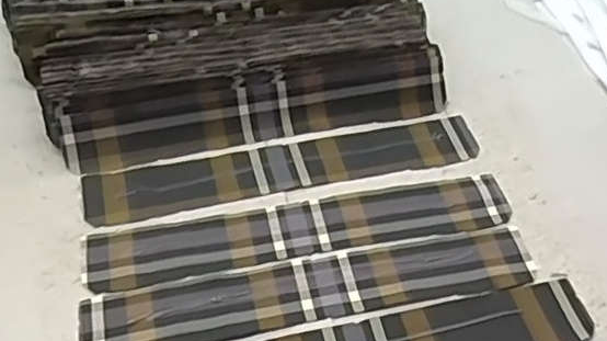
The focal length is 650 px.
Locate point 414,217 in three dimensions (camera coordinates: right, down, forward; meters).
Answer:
(0.070, 0.030, 0.406)

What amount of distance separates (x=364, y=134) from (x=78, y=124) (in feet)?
0.623

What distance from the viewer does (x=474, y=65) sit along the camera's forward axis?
19.49 inches

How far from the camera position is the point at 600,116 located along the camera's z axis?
0.478 meters

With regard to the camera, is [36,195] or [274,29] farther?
[274,29]

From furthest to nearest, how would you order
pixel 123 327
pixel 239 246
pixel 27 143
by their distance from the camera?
pixel 27 143
pixel 239 246
pixel 123 327

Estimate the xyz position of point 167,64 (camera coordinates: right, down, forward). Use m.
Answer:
(-0.091, -0.071, 0.436)

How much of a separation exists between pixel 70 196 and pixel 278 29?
7.10 inches

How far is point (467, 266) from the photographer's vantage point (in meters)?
0.385

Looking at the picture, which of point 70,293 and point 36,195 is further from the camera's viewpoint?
point 36,195

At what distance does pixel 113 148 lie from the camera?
1.393 ft

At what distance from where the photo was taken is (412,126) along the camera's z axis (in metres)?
0.458

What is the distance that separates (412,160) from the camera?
439 mm

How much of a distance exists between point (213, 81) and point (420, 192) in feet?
0.508

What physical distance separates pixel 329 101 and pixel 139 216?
15.3cm

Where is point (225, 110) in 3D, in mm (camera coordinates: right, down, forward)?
(-53, -41, 439)

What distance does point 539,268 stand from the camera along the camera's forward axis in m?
0.389

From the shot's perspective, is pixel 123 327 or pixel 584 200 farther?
pixel 584 200

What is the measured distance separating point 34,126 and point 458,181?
0.283 metres

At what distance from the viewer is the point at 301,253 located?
0.384m

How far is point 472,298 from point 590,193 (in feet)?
0.397

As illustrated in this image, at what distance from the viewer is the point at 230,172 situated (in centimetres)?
42.2

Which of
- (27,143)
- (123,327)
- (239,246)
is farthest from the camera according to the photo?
(27,143)
